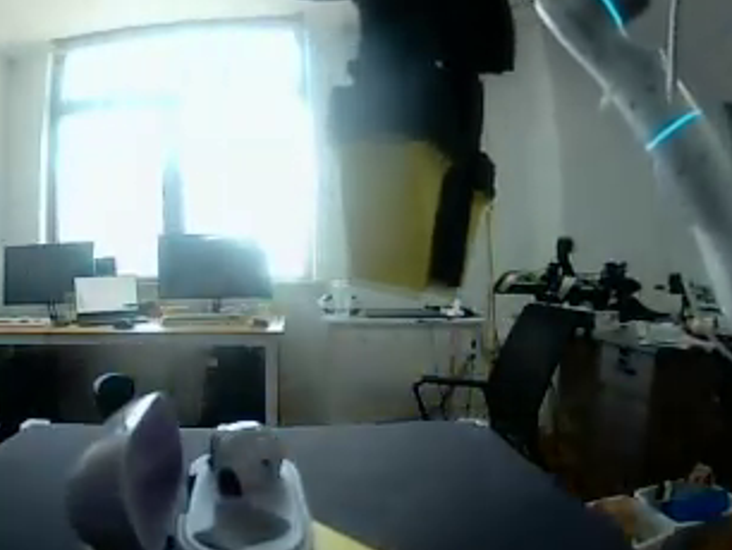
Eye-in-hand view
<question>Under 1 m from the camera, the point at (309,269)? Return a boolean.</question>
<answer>False</answer>
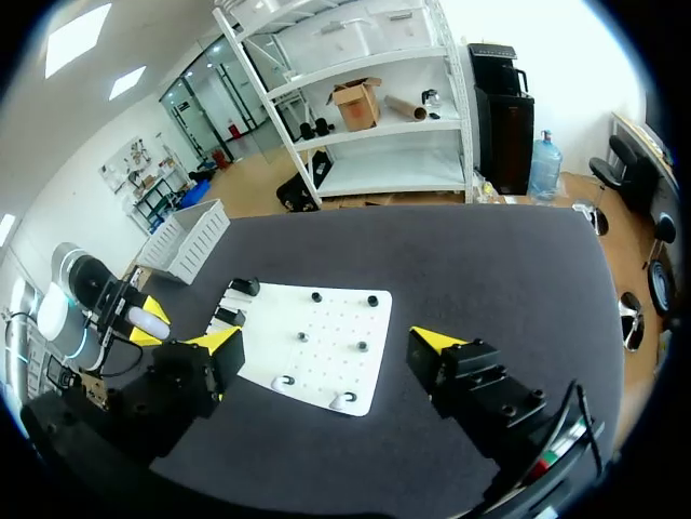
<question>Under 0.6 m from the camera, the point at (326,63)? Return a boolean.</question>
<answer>False</answer>
